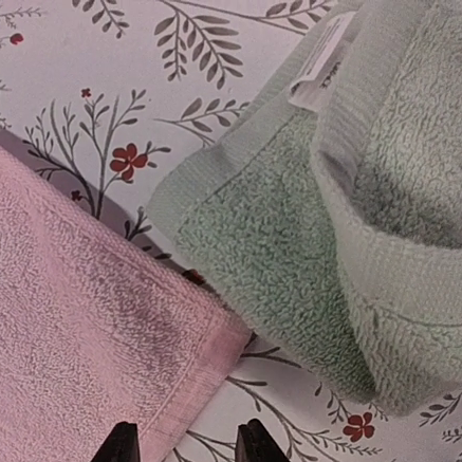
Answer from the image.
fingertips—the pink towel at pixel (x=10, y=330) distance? 0.087 metres.
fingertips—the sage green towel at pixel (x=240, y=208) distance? 0.065 metres.
